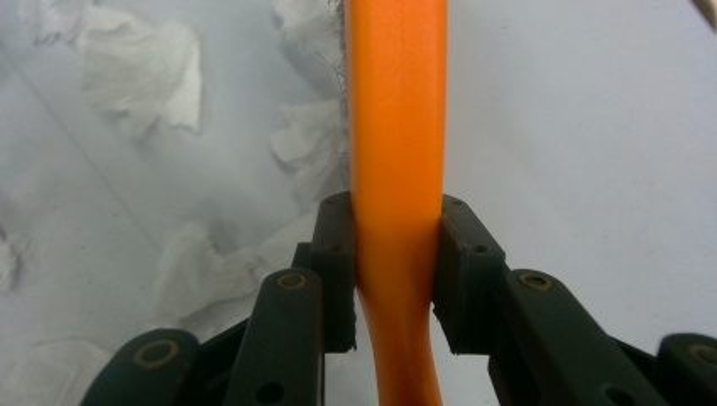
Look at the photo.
The estimated distance from the brush handle at x=398, y=127 to pixel x=550, y=256 is 14 centimetres.
Of the brush handle at x=398, y=127 and pixel x=550, y=256, the camera is farther from pixel x=550, y=256.
The depth of pixel x=315, y=170 is 17 centimetres.
Measured from the camera, the closer of pixel x=136, y=323 and pixel x=428, y=39 is pixel x=428, y=39.
From the lens, pixel x=149, y=154 is about 16 centimetres away.
Pixel x=215, y=257 and pixel x=136, y=323 are 5 centimetres apart.
Pixel x=56, y=127 and pixel x=315, y=170 are 11 centimetres apart.
Pixel x=56, y=127 lies at roughly 16 centimetres from the camera.
